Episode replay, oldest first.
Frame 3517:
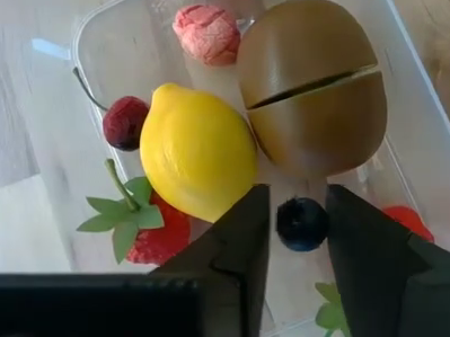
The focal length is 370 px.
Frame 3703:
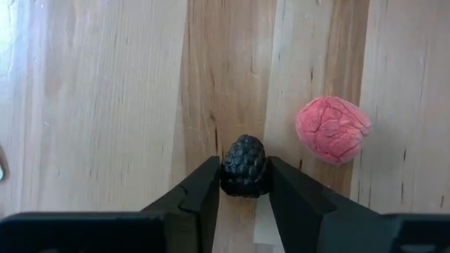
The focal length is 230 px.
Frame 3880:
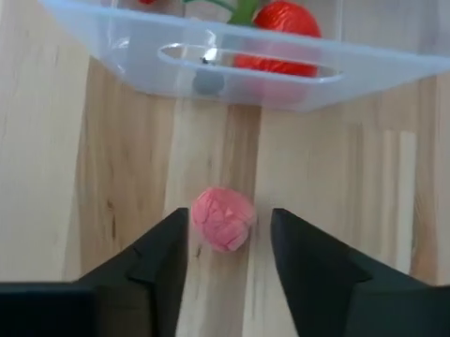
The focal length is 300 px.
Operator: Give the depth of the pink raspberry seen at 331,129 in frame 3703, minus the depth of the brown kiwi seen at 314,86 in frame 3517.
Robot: -1.2 inches
